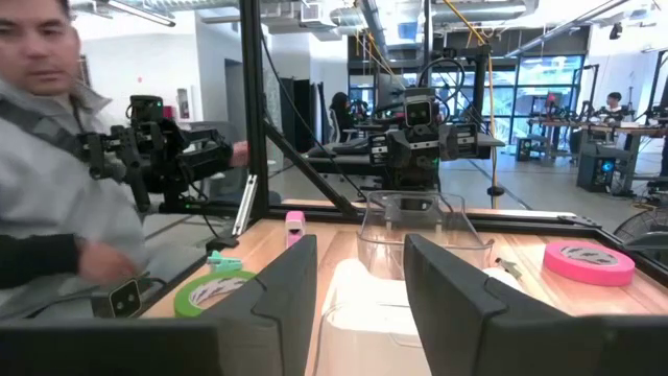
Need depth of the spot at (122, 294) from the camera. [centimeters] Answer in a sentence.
The range from the camera to the spot at (122, 294) is 41.1 centimetres.
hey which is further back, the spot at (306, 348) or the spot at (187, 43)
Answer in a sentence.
Of the spot at (306, 348) and the spot at (187, 43), the one sitting further away is the spot at (187, 43).
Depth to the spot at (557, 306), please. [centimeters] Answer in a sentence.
The distance between the lens and the spot at (557, 306) is 45.7 centimetres.
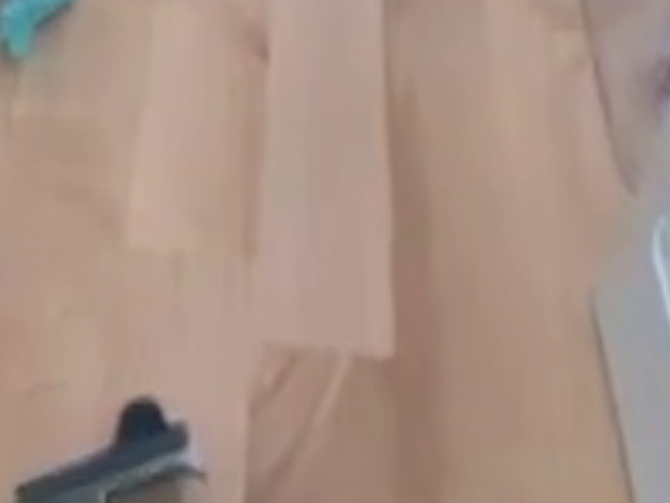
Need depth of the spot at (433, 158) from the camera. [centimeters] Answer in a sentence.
The range from the camera to the spot at (433, 158) is 42.1 centimetres.
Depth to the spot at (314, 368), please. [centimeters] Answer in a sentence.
The distance between the lens and the spot at (314, 368) is 35.2 centimetres.
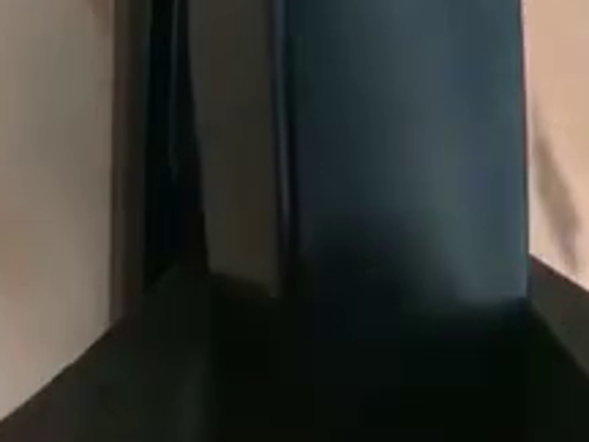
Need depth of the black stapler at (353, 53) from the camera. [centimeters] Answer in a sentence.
The range from the camera to the black stapler at (353, 53) is 7.8 centimetres.
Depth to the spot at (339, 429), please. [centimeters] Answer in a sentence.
The distance between the lens and the spot at (339, 429) is 8.0 centimetres.
